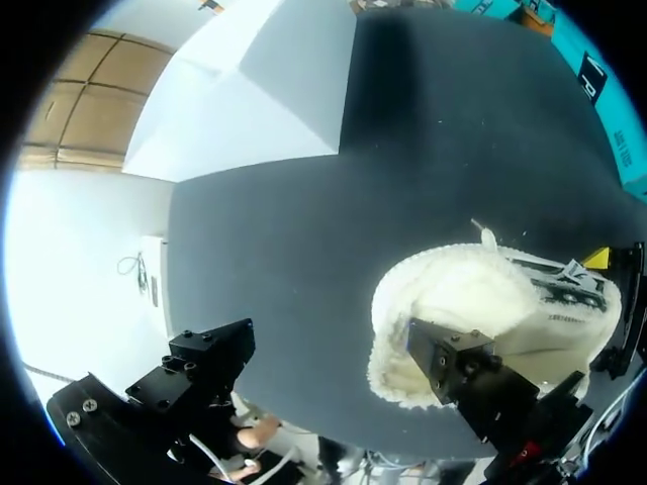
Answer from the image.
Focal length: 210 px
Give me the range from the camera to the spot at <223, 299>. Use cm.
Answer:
28.2 centimeters
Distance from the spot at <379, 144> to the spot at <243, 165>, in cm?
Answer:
17.8 centimeters
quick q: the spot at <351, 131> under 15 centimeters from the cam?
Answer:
no
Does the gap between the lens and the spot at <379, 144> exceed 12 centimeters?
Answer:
yes
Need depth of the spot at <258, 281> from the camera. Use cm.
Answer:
25.0 centimeters
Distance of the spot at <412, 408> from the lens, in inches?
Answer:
6.6 inches
